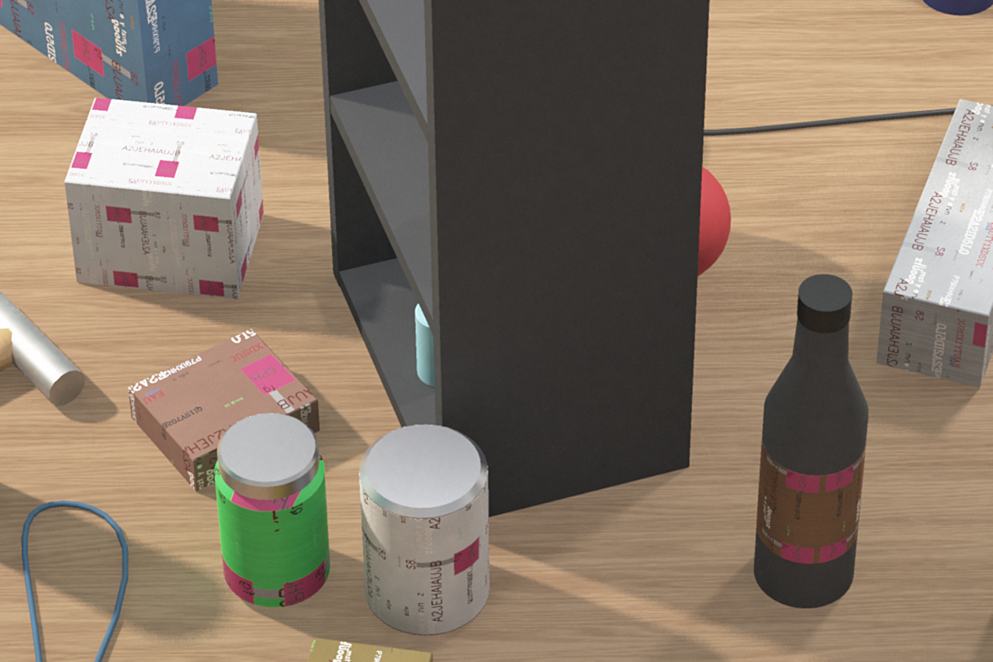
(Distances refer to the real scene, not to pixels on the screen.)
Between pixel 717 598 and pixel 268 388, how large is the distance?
31.2 cm

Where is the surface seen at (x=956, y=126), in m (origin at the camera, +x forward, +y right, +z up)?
(2.355, 0.299, 0.133)

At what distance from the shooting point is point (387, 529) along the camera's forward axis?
6.794ft

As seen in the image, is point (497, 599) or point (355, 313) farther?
point (355, 313)

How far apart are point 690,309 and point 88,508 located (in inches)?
15.32

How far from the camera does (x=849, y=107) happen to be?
2.468 m

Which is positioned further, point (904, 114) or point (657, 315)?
point (904, 114)

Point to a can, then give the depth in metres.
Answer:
(425,529), 2.062 metres

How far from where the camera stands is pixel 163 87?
244.5cm

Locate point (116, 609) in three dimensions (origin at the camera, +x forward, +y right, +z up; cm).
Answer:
(214.3, -22.5, -16.5)

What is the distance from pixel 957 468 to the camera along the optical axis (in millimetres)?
2225

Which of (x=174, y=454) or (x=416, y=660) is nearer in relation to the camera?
(x=416, y=660)

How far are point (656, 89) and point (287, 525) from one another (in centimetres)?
33.6

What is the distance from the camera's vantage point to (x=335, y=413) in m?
2.263

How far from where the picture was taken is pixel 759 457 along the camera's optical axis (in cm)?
223.3

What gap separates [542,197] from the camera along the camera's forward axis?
2.029 meters

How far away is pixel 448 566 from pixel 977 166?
1.574 ft

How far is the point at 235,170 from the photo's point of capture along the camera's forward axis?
2.293 metres
